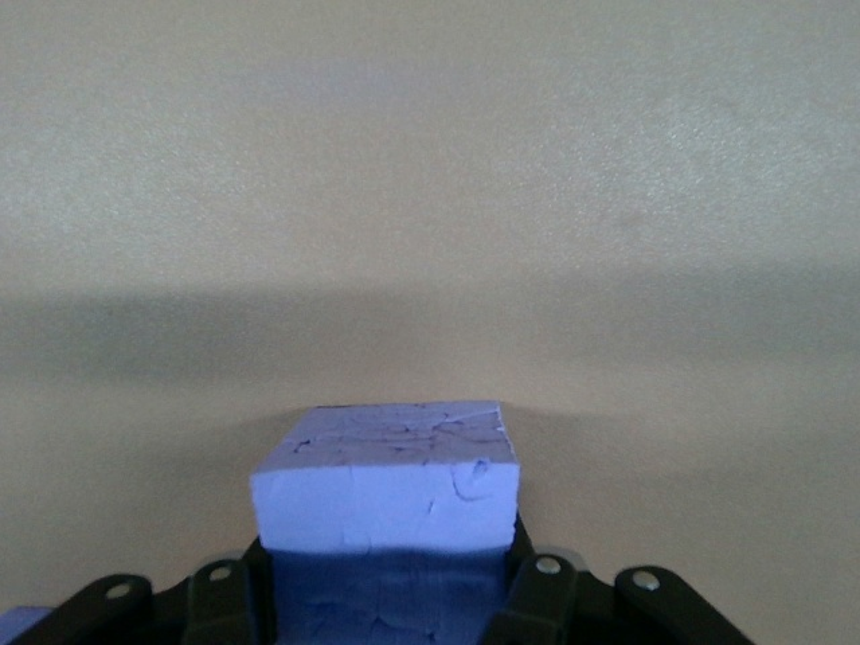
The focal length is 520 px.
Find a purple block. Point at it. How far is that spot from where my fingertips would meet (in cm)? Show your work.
Where the fingertips would meet: at (398, 513), depth: about 16.4 cm
Purple block: at (422, 476), depth: about 11.5 cm
Forward = object depth - fingertip depth = 11.5 - 16.4 = -4.9 cm
Right of the fingertips: about 0.8 cm
Down from the fingertips: about -2.6 cm
Straight-line distance = sqrt(forward^2 + right^2 + down^2) = sqrt((-4.9)^2 + 0.8^2 + (-2.6)^2) = 5.6 cm
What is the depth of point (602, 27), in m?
0.155
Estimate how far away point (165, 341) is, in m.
0.174
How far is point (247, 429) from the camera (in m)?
0.178
